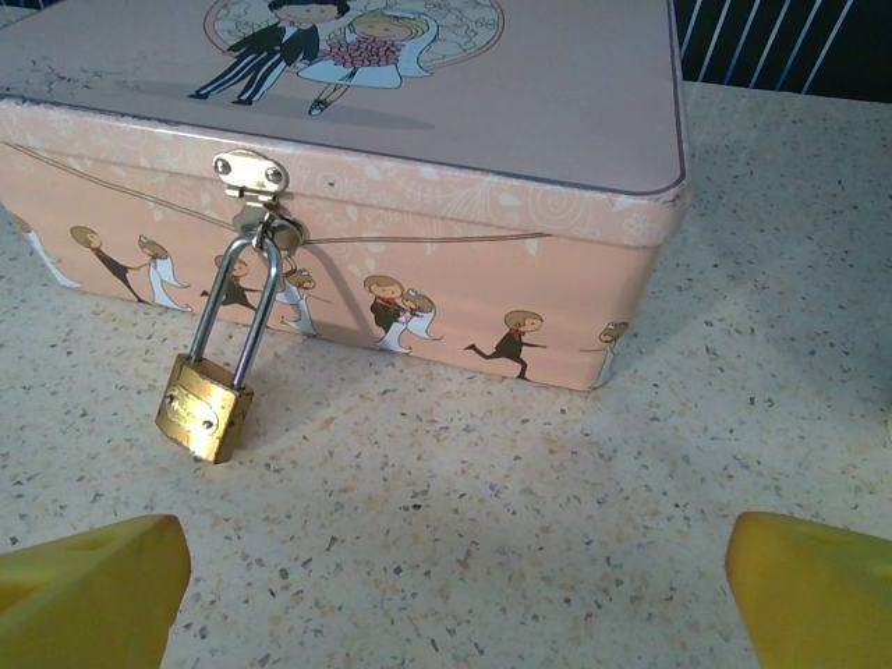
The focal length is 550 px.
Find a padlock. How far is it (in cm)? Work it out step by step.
Location: (205, 403)
Edge pixels: (190, 451), (268, 215)
Span in pixels = √((268 - 190)² + (451 - 215)²) = 249 px
Actual span ≈ 7.9 cm
Distance = focal length × actual span / span in pixels = 550 × 7.9 / 249 = 17.4 cm
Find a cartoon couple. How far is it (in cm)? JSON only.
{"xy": [370, 55], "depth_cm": 19.1}
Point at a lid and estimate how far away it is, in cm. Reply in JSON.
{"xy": [555, 91], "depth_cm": 17.6}
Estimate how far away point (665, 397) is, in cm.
20.3
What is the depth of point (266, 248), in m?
0.170
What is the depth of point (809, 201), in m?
0.290
